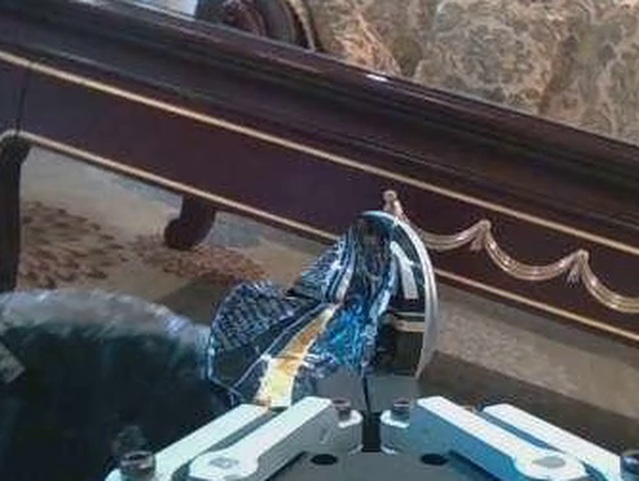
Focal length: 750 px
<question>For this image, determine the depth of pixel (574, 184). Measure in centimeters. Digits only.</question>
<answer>81.2</answer>
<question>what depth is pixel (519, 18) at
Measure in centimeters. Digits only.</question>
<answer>238.4</answer>
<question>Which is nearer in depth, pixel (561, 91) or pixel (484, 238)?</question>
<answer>pixel (484, 238)</answer>
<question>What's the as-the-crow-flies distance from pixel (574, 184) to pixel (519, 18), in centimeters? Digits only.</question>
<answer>174.1</answer>
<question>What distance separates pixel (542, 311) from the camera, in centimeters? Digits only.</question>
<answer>85.7</answer>
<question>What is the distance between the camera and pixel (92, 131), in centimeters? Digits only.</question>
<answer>96.7</answer>
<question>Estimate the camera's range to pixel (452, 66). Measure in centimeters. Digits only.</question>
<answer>238.1</answer>
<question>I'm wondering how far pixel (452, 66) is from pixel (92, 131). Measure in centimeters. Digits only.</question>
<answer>164.0</answer>
